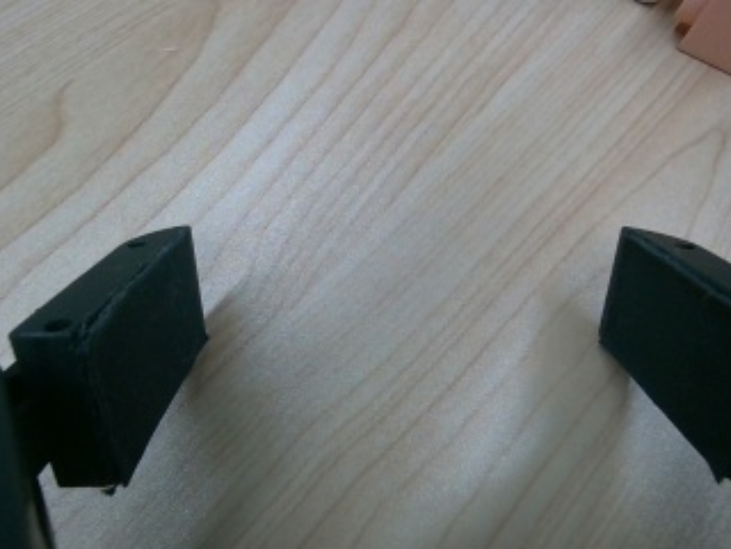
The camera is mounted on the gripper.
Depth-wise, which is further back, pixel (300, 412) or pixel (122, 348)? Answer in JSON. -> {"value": "pixel (300, 412)"}
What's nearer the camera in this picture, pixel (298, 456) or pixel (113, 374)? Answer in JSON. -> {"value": "pixel (113, 374)"}
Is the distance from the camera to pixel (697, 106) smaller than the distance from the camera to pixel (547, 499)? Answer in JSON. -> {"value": false}
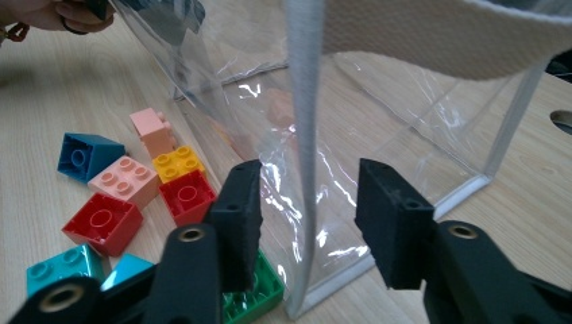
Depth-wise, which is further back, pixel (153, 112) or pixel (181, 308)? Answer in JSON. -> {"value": "pixel (153, 112)"}
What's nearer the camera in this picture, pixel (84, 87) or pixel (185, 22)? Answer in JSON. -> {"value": "pixel (185, 22)"}
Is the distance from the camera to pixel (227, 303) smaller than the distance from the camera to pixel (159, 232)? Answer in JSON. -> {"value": true}
